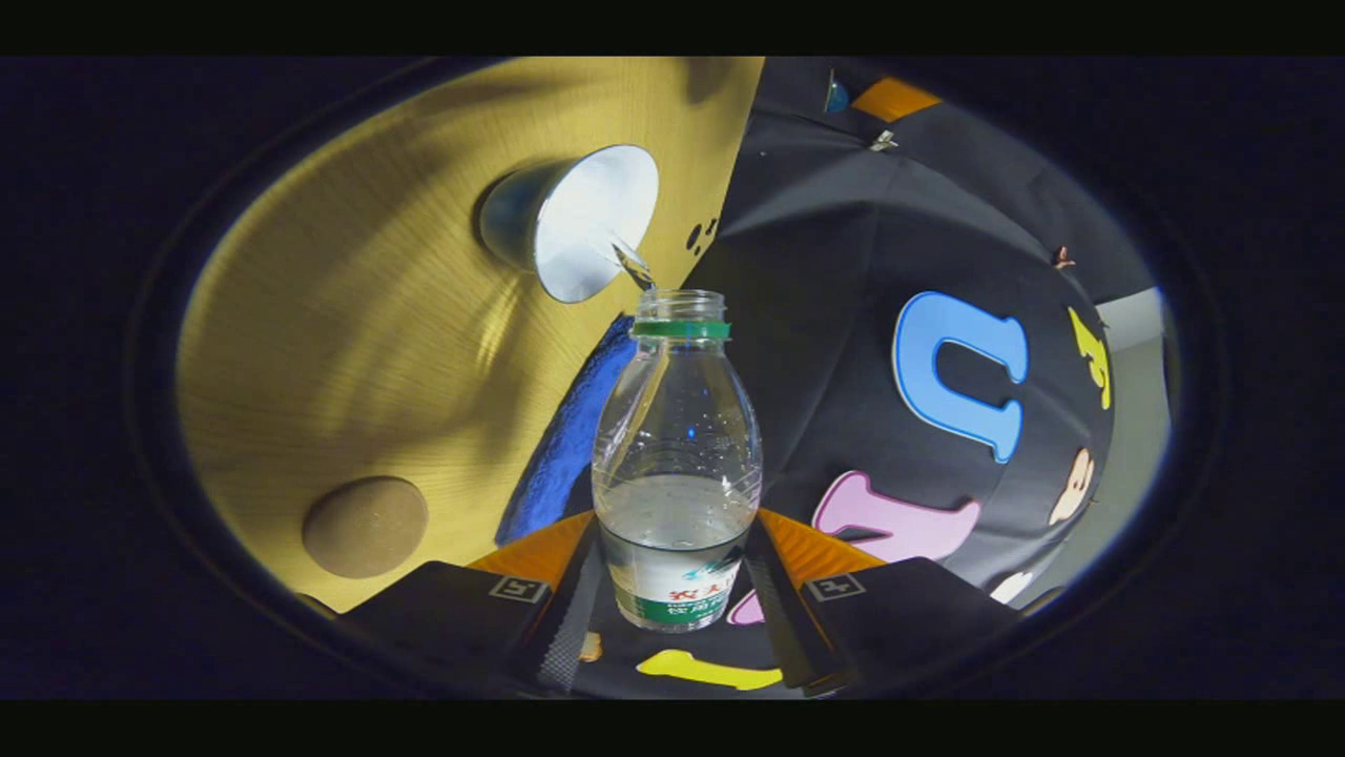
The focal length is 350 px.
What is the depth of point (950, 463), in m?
0.43
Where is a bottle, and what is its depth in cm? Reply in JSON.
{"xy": [679, 437], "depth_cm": 10.5}
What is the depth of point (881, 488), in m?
0.47
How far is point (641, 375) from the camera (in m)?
0.11
